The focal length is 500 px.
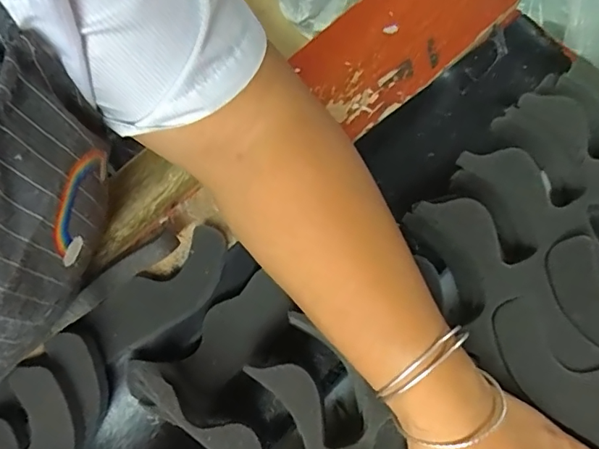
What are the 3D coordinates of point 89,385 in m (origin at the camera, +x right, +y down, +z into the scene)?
(-0.150, 0.115, 0.353)

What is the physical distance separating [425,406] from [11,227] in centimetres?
22.4

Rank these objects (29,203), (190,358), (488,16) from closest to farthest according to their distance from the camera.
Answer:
(29,203)
(190,358)
(488,16)

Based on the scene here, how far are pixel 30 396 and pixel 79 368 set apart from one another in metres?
0.04

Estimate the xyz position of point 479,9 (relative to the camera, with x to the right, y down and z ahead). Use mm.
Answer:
(172, -206, 474)

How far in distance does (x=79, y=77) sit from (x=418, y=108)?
1.125ft

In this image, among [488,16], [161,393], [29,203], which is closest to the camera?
[29,203]

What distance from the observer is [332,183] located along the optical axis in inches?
11.18

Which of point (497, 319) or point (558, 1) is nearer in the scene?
point (497, 319)

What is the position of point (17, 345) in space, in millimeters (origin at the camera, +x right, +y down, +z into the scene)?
(-145, 62, 254)

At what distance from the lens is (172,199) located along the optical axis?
411 mm

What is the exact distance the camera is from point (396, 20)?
1.602ft

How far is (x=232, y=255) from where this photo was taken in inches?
16.22

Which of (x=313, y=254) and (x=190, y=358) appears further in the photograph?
(x=190, y=358)

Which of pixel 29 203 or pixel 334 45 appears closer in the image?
pixel 29 203

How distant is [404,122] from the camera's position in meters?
0.49

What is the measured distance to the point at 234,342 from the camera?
1.290 feet

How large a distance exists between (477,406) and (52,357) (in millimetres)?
288

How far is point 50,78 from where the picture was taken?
0.22m

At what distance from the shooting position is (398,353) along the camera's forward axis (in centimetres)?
27.2

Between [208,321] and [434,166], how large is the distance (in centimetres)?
24.4

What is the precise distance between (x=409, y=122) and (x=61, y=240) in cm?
34.6

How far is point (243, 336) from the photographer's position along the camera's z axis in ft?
1.29
